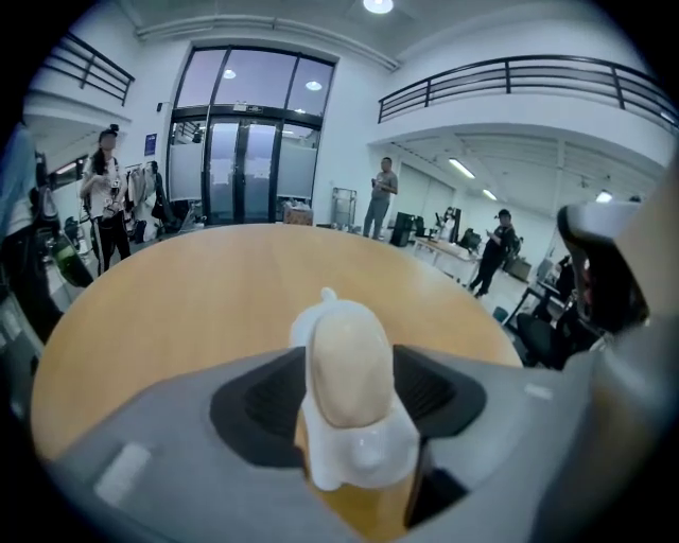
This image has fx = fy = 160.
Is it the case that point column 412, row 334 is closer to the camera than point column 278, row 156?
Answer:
Yes.
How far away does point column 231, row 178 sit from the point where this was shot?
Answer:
245 centimeters.
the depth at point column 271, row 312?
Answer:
20 centimeters.
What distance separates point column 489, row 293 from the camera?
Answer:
248 centimeters.
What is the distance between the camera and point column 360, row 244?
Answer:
55 centimeters.
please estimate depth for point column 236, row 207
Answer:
273 centimeters.
